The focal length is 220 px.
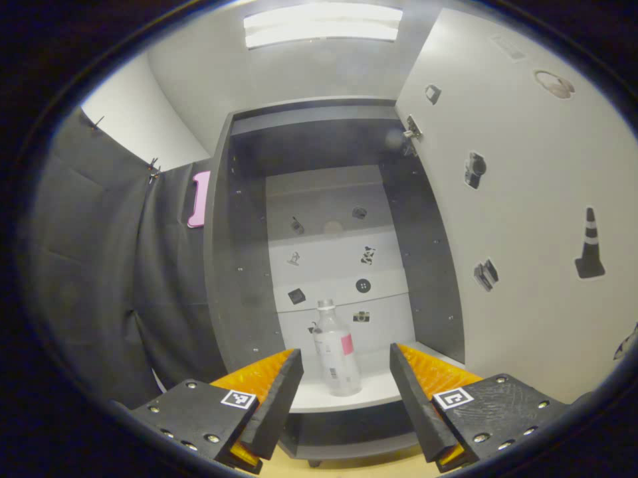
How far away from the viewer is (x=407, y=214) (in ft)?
1.59

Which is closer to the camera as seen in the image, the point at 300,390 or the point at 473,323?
the point at 473,323

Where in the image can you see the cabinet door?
(539,219)

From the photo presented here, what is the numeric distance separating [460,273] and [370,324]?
0.33 m

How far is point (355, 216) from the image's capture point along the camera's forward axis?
61.8 cm

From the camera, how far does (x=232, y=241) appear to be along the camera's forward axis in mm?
361

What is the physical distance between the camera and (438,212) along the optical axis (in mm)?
336

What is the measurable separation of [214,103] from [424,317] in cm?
265.9

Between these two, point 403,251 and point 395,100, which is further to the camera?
point 403,251

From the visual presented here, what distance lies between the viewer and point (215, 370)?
662mm

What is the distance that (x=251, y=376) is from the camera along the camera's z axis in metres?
0.10

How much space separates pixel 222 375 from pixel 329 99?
1132mm

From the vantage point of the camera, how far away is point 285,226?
2.040 feet

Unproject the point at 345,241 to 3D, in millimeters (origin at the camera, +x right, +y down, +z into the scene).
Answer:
(75, 10, 594)

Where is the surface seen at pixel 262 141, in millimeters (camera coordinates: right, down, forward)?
(-136, -255, 433)

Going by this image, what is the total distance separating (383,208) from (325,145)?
0.27 m

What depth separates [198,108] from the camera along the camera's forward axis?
1648mm

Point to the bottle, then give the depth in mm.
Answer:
(336, 350), 290 mm
